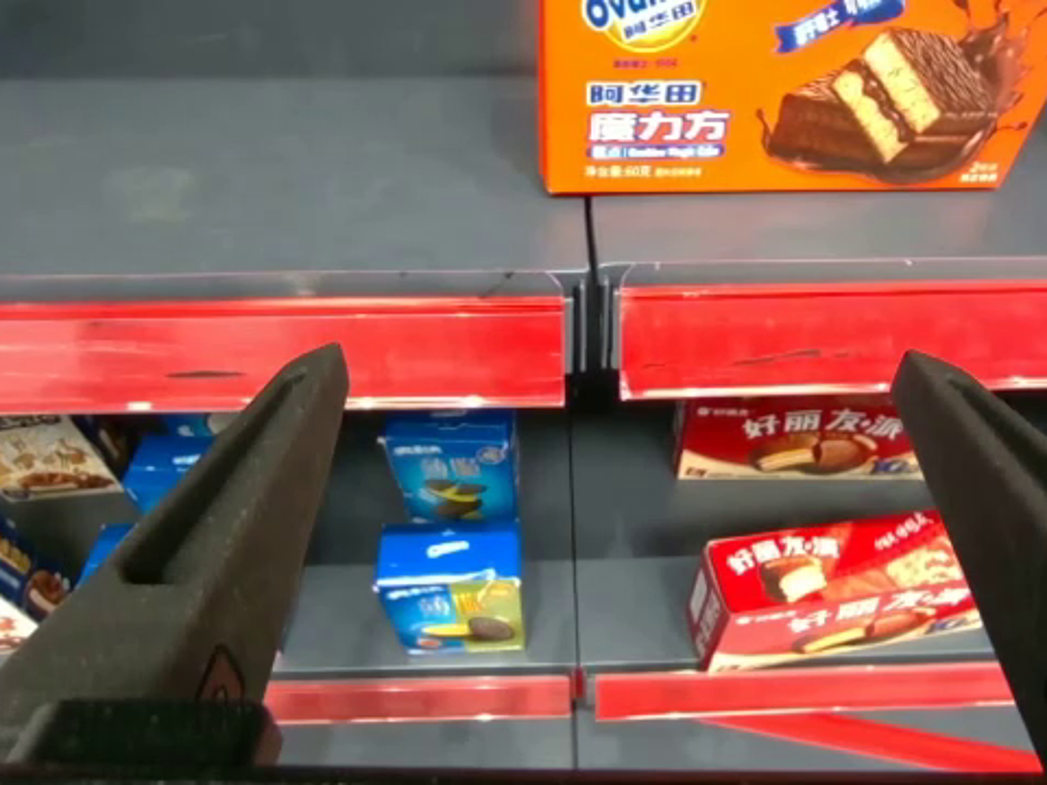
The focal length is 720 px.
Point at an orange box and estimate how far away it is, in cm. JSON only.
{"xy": [712, 94], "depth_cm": 24.5}
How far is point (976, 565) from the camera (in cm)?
10.1
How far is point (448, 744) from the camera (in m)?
0.59
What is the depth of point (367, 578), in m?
0.60
